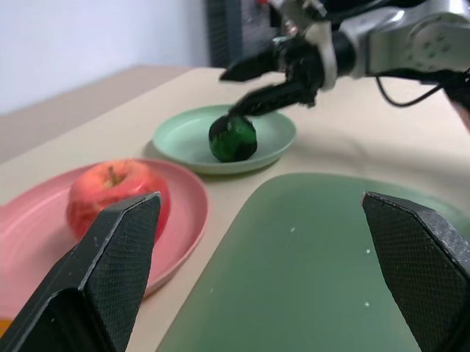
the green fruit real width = 0.05 metres
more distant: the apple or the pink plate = the pink plate
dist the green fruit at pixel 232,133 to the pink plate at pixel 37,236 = 0.21 metres
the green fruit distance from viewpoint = 0.33 metres
